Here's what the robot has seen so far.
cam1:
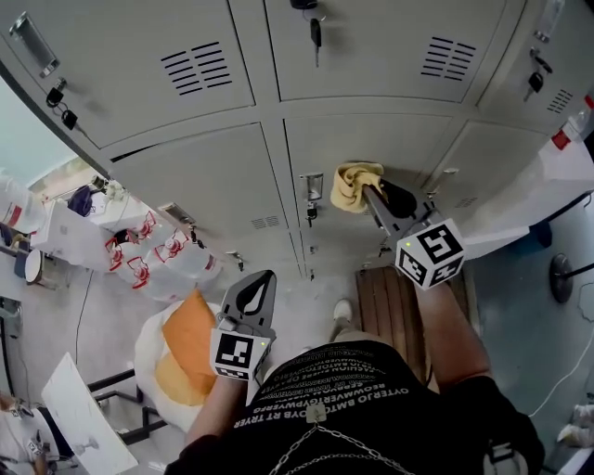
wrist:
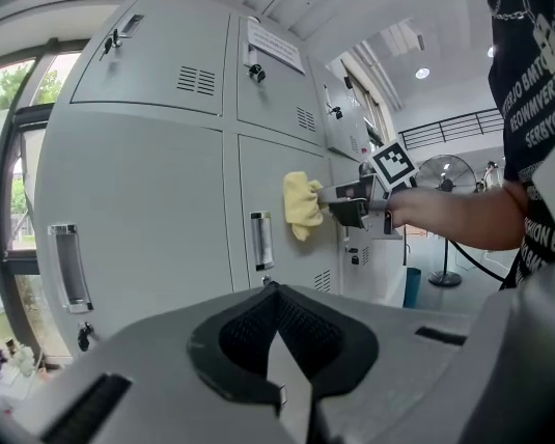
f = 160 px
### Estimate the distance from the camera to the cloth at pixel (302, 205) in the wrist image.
It's 26.9 cm away.

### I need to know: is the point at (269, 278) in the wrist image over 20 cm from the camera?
Yes.

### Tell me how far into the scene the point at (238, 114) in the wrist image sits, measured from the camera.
It's roughly 25.7 cm from the lens.

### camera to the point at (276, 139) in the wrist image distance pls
The point at (276, 139) in the wrist image sits about 31.5 cm away.

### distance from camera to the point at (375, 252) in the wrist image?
Its depth is about 65.1 cm.

